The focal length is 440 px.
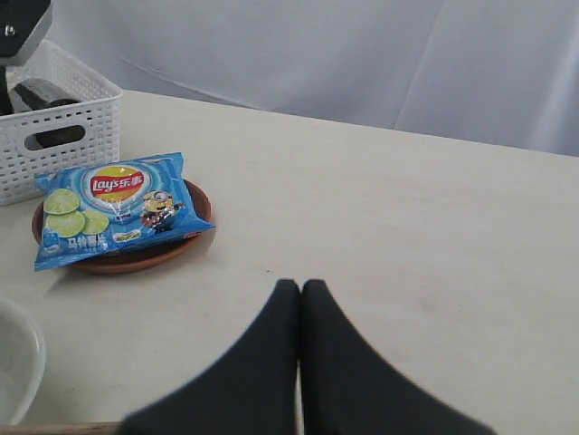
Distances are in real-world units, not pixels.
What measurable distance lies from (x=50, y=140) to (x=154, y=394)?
0.839 ft

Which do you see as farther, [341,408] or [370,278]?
[370,278]

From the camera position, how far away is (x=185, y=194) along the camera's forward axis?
0.387 meters

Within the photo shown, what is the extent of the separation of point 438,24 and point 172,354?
2.255 ft

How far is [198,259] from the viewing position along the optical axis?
398mm

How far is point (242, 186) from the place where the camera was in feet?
1.667

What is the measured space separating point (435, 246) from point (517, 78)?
0.465m

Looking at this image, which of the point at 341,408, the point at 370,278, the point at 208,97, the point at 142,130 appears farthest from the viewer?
the point at 208,97

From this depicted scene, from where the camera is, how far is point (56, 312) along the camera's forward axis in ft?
1.097

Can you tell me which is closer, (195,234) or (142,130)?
(195,234)

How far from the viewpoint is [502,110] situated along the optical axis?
2.617 ft

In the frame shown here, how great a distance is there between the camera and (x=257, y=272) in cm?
39.4

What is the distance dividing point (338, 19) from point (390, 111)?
0.195 m

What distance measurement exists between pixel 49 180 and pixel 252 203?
0.193 meters

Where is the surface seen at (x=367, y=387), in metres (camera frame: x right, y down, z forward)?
(0.012, 0.029, 0.069)

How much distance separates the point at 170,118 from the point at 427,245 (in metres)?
0.394

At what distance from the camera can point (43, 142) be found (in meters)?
0.409

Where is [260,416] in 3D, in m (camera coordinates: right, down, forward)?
(-0.004, 0.028, 0.059)

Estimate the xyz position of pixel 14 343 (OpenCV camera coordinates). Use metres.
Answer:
(-0.158, 0.081, 0.258)

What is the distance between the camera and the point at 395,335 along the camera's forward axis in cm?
35.2

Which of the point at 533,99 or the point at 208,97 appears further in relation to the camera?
the point at 208,97

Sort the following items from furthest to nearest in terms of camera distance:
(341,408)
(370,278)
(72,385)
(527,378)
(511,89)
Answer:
1. (511,89)
2. (370,278)
3. (527,378)
4. (72,385)
5. (341,408)

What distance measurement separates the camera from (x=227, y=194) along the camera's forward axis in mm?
491
